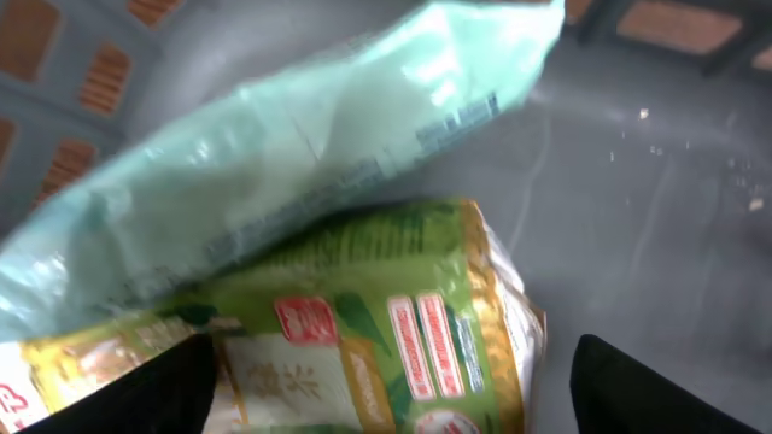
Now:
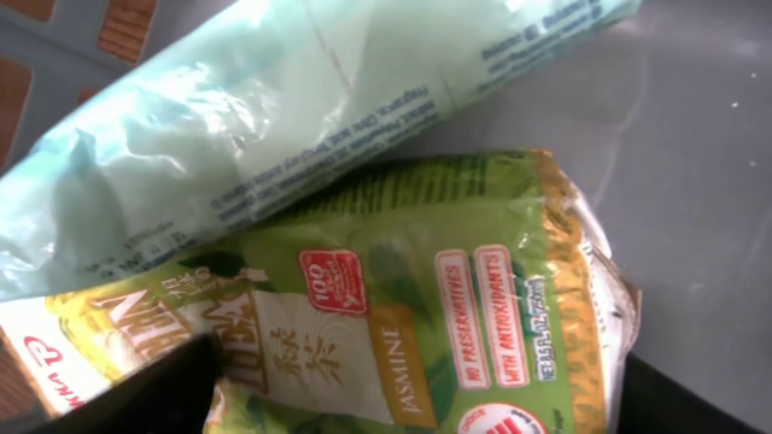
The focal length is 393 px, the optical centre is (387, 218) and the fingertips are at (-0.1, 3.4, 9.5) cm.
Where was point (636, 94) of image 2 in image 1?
[542, 150]
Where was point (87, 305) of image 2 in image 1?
[61, 353]
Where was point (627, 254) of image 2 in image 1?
[541, 272]
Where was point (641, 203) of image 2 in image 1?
[549, 233]
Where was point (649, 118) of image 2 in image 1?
[552, 168]
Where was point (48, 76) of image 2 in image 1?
[33, 130]
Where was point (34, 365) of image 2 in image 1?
[2, 411]
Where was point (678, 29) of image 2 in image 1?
[570, 100]
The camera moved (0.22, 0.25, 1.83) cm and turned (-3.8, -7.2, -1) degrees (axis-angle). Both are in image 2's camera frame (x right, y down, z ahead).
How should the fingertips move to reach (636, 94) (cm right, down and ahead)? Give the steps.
Match in image 1: (542, 150)
Lens distortion: small
Corrected for the turn = (542, 150) rotated by (3.8, 7.2, 1) degrees = (607, 121)
Disparity in x = 607 - 636 = -29 px
Pixels from centre = 607 - 387 = 220 px
Depth = (focal length * move right - pixels from centre * move ahead) / disparity = (393 * 0.22 - 220 * 1.83) / (-29) = (86.46 - 402.6) / (-29) = -316.14 / (-29) = 10.9 cm
Right of the camera = (x - centre x) * depth / focal length = (636 - 387) * 10.9 / 393 = 6.9 cm
Down from the camera = (y - centre y) * depth / focal length = (94 - 218) * 10.9 / 393 = -3.4 cm
From the fingertips = (right, down, depth) - fingertips = (6.9, -3.4, 10.9) - (-0.1, 3.4, 9.5) = (7.0, -6.8, 1.4) cm
Between the fingers? no
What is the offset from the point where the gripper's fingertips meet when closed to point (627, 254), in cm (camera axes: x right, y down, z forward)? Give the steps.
Match in image 1: (541, 272)
Lens distortion: small
Corrected for the turn = (541, 272) rotated by (3.8, 7.2, 1) degrees = (599, 251)
Disparity in x = 599 - 627 = -28 px
Pixels from centre = 599 - 387 = 212 px
Depth = (focal length * move right - pixels from centre * move ahead) / disparity = (393 * 0.22 - 212 * 1.83) / (-28) = (86.46 - 387.96) / (-28) = -301.5 / (-28) = 10.8 cm
Right of the camera = (x - centre x) * depth / focal length = (627 - 387) * 10.8 / 393 = 6.6 cm
Down from the camera = (y - centre y) * depth / focal length = (254 - 218) * 10.8 / 393 = 1.0 cm
From the fingertips = (right, down, depth) - fingertips = (6.6, 1.0, 10.8) - (-0.1, 3.4, 9.5) = (6.7, -2.4, 1.3) cm
Between the fingers? no
